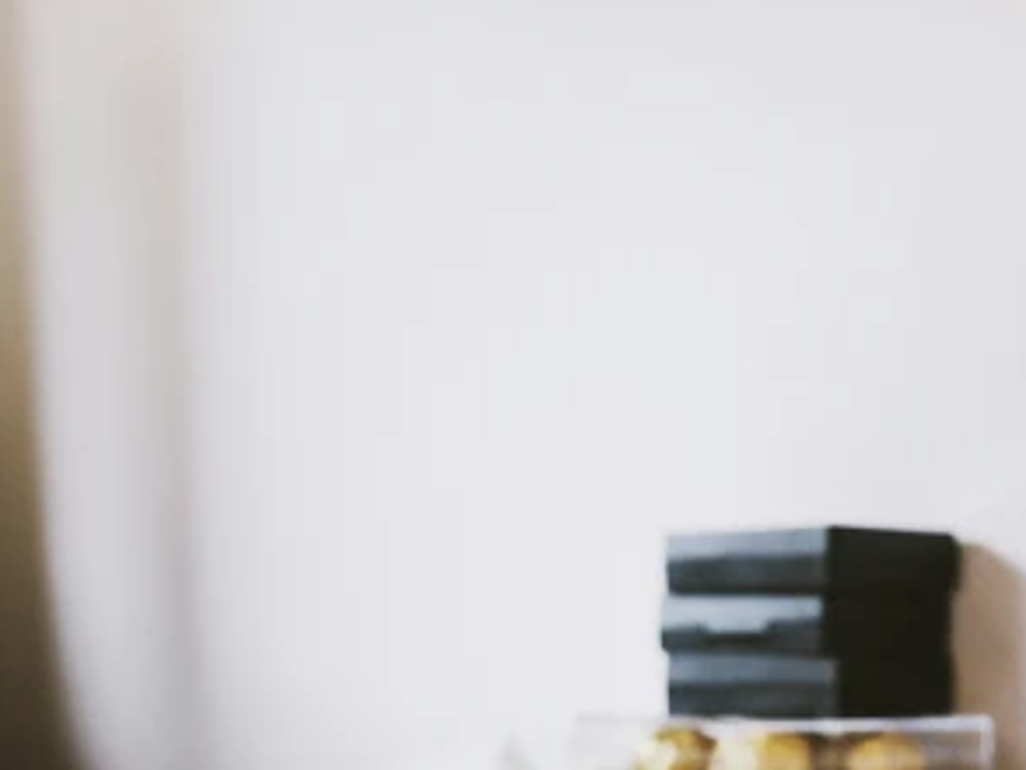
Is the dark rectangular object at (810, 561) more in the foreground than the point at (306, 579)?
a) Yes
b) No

a

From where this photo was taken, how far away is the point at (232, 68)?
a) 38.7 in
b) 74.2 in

a

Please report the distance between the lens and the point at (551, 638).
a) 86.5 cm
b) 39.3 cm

a

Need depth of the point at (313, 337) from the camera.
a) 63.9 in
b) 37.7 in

b

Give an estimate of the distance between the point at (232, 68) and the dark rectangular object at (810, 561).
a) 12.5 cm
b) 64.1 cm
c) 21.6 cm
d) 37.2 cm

d

